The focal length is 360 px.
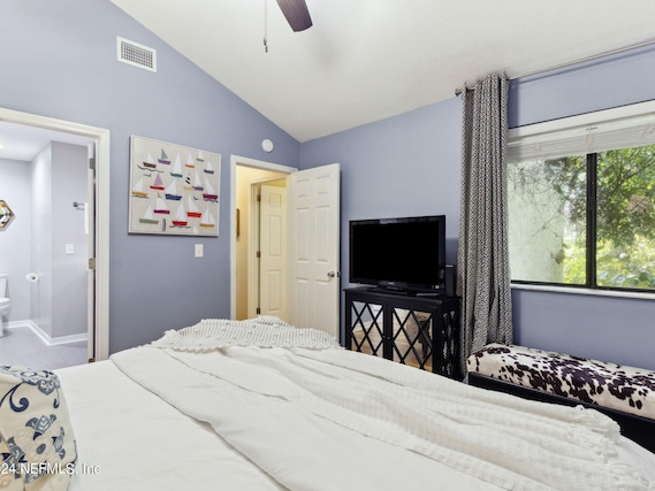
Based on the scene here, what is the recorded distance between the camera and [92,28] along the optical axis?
2.80 m

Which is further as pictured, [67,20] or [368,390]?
[67,20]

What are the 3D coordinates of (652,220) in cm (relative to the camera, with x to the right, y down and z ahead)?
(206, -16, 219)

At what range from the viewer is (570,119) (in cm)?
238

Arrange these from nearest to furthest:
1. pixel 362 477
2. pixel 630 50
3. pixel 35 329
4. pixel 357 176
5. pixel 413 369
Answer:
pixel 362 477 < pixel 413 369 < pixel 630 50 < pixel 357 176 < pixel 35 329

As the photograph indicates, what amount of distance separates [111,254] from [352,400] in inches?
101

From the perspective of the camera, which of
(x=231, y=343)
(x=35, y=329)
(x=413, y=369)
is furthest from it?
(x=35, y=329)

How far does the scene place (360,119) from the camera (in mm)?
3591

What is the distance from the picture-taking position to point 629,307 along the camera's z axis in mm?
2168

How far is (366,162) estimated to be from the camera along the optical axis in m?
3.63

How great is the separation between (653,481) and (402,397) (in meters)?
0.64

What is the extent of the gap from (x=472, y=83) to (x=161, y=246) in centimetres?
291

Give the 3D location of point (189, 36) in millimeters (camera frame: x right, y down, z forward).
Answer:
(-1153, -1755, 3054)

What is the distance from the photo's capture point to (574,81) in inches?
93.5

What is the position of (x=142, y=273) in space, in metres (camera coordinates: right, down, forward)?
(-1.55, 0.23, 3.08)

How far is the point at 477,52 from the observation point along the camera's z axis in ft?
8.24

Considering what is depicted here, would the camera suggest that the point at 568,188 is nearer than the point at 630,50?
No

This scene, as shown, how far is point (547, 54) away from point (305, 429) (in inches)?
108

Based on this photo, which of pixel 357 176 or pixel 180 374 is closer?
pixel 180 374

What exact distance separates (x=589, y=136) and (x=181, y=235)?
10.8ft

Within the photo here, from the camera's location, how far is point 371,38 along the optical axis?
2.68 m

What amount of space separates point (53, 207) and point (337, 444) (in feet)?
15.8

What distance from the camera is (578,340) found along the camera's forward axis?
2360 mm
